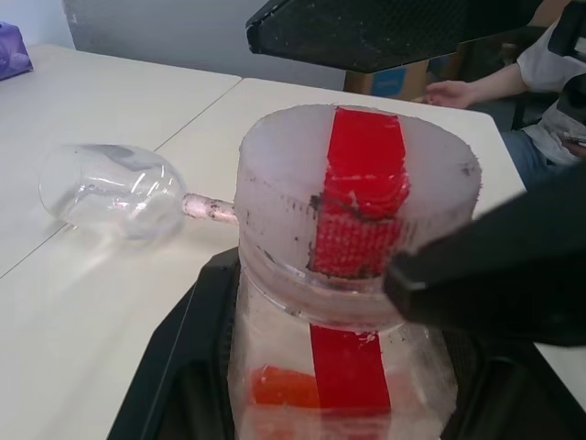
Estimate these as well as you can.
Please compare the point at x=58, y=278 and the point at x=355, y=335 and say which is nearer to the camera.
[A] the point at x=355, y=335
[B] the point at x=58, y=278
[A] the point at x=355, y=335
Please compare the point at x=343, y=352 and the point at x=115, y=203 and say which is nearer to the camera.
[A] the point at x=115, y=203
[B] the point at x=343, y=352
[B] the point at x=343, y=352
Please compare the point at x=513, y=82 and the point at x=182, y=247 and say which is nearer to the camera.
[A] the point at x=182, y=247
[B] the point at x=513, y=82
[A] the point at x=182, y=247
